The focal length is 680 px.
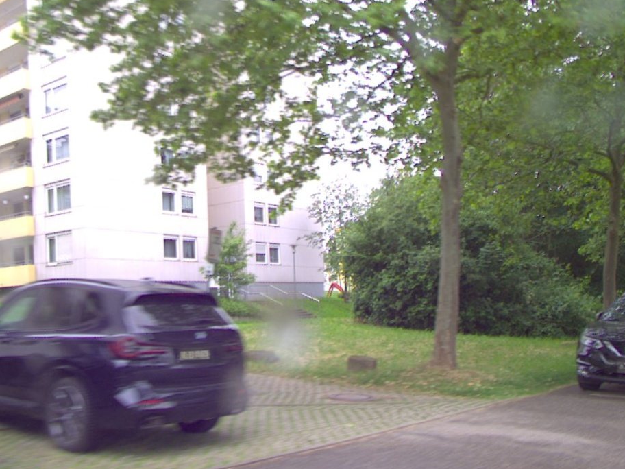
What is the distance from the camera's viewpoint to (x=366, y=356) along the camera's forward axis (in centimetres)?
1502

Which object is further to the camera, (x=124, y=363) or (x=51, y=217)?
(x=51, y=217)

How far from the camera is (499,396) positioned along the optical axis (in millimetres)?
10332

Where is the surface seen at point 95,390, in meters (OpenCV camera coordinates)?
(-1.98, 1.38, 5.97)

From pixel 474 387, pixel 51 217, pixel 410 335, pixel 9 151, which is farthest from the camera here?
pixel 9 151

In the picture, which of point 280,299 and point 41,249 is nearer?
point 41,249

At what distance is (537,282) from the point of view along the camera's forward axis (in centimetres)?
2849

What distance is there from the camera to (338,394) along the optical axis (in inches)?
417

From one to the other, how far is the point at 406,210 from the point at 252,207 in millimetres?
20969

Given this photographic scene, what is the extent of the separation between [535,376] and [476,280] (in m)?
14.7

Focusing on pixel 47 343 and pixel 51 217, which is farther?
pixel 51 217

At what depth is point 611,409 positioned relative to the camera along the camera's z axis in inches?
368

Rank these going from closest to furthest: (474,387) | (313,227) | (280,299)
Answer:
(474,387) < (280,299) < (313,227)

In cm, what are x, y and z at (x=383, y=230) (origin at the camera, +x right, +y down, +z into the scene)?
(259, -12, 2671)

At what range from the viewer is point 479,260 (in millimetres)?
25012

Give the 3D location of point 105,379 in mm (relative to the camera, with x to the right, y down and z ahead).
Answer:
(-1855, 1256, 5884)

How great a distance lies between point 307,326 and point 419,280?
14.4 ft

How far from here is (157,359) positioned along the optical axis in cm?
600

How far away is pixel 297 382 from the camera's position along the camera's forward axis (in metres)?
11.7

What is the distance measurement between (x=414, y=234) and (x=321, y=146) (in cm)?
1084

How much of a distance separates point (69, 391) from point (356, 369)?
727cm

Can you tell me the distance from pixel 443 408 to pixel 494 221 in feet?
57.4

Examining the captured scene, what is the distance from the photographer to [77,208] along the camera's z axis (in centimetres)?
3364
